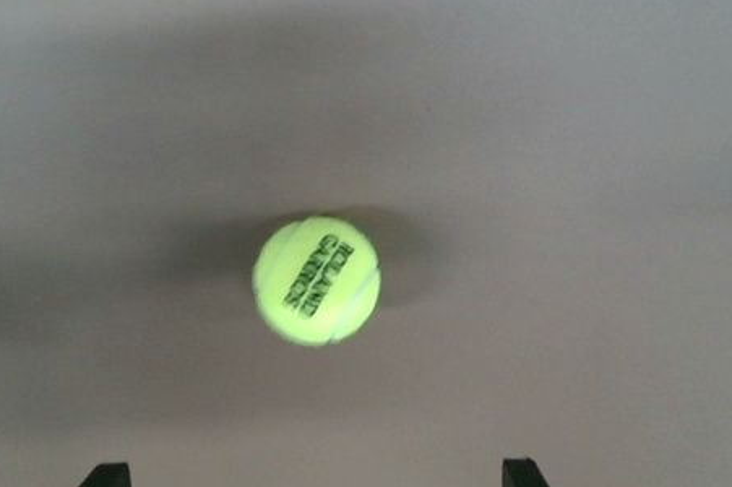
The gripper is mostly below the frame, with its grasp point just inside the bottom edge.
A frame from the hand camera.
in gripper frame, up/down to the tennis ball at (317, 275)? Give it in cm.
2.5 cm up in the tool frame.

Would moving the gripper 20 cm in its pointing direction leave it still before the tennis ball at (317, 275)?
no

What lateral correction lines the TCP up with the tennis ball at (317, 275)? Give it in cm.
Looks like 0.9 cm to the left.

